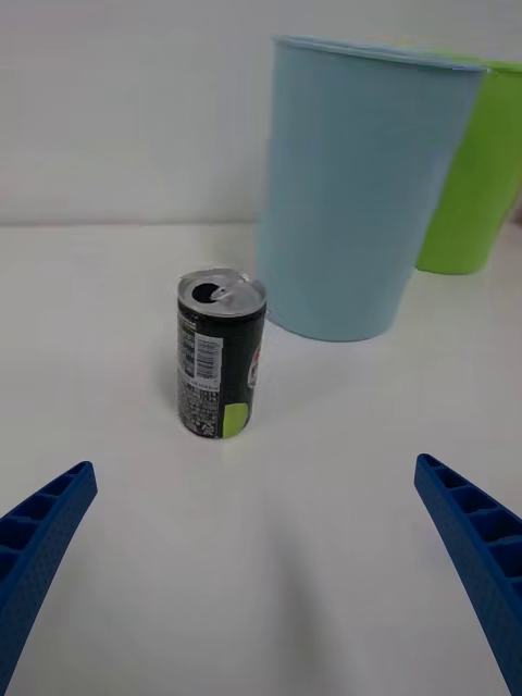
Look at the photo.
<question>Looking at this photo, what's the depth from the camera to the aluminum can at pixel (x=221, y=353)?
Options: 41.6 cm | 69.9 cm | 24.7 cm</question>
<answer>24.7 cm</answer>
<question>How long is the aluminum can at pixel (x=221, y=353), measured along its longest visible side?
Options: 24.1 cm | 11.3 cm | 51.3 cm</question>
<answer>11.3 cm</answer>
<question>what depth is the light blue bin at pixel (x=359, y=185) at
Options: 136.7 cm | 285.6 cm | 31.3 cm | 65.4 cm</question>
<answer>31.3 cm</answer>
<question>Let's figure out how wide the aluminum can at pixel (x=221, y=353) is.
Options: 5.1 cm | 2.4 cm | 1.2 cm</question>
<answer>5.1 cm</answer>
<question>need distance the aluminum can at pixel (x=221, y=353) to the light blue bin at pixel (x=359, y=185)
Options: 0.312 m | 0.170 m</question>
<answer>0.170 m</answer>
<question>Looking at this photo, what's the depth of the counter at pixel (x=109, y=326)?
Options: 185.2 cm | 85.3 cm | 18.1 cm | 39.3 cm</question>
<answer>39.3 cm</answer>
